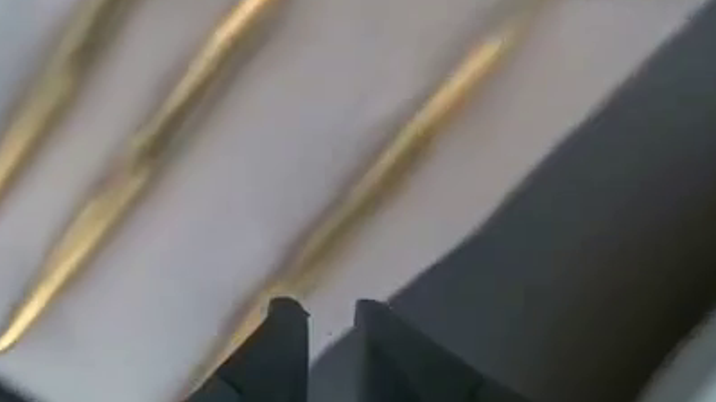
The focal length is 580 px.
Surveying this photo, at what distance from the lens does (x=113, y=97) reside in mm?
121

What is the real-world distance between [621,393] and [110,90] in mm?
146

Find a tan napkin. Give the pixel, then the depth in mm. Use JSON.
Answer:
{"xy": [237, 139], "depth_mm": 125}

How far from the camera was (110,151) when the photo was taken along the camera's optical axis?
0.408 ft

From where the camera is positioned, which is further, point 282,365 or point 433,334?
point 433,334

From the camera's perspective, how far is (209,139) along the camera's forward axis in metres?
0.124

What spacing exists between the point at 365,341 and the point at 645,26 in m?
0.087

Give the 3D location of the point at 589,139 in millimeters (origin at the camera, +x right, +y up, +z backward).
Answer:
(49, 13, -134)

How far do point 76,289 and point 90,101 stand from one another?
0.046 m

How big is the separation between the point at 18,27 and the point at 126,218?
4.6cm

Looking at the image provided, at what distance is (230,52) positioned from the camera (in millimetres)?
119

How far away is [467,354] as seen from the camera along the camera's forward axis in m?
0.150

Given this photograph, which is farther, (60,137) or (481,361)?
(481,361)

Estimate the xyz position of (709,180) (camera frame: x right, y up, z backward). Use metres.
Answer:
(0.076, 0.004, -0.139)

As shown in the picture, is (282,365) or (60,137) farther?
(60,137)

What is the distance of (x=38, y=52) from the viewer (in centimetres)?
11.5

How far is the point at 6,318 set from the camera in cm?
13.4

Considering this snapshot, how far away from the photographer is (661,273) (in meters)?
0.146
